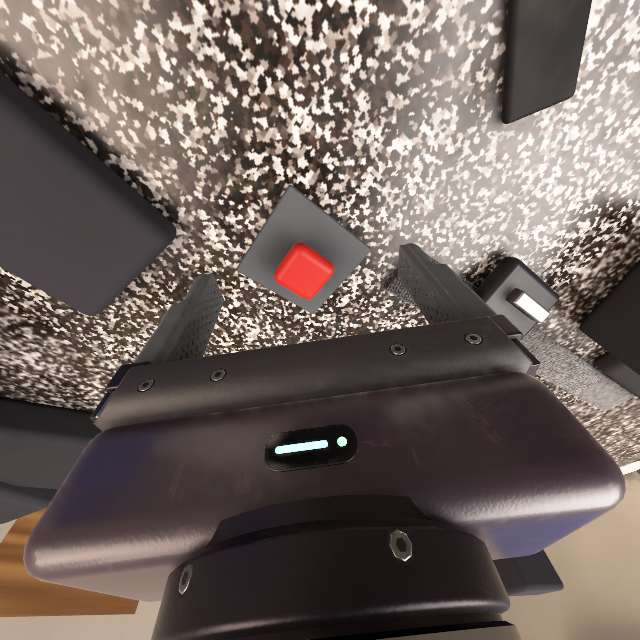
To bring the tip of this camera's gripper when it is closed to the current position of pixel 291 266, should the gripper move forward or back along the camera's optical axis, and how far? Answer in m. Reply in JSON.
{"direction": "forward", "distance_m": 0.070}

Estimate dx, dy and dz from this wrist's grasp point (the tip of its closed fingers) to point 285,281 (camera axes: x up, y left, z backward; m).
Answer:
(0.007, 0.024, -0.078)

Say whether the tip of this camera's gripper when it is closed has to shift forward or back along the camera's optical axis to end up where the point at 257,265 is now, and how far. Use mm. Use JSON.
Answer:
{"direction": "forward", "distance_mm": 103}

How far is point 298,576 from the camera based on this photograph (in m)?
0.033

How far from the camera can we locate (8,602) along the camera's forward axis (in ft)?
1.590

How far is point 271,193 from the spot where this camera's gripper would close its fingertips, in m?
0.113

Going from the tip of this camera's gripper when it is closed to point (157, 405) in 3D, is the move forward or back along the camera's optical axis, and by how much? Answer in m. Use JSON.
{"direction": "back", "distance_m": 0.093}

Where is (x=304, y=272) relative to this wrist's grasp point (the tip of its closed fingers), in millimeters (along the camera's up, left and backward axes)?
(14, 7, -74)

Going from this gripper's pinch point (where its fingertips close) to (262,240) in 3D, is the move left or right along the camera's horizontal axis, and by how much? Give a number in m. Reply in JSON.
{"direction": "left", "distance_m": 0.047}

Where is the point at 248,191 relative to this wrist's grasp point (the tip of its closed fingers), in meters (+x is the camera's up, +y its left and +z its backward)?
(0.083, 0.055, -0.067)

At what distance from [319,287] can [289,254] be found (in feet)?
0.136

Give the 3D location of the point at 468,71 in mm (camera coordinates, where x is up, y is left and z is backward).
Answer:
(181, -108, -190)

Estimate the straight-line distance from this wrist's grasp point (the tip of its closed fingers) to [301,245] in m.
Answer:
0.074

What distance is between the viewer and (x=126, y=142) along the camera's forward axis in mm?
201

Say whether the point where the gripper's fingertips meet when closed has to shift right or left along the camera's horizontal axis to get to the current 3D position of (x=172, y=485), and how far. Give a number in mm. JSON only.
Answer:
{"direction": "left", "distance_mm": 21}

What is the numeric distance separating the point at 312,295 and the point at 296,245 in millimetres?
50

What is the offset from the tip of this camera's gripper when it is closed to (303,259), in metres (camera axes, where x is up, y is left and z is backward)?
(0.024, 0.007, -0.067)

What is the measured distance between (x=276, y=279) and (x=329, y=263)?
51 millimetres

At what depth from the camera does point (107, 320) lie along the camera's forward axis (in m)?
0.299

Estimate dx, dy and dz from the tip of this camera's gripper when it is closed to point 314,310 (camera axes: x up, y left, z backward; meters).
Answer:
(-0.017, -0.001, -0.143)
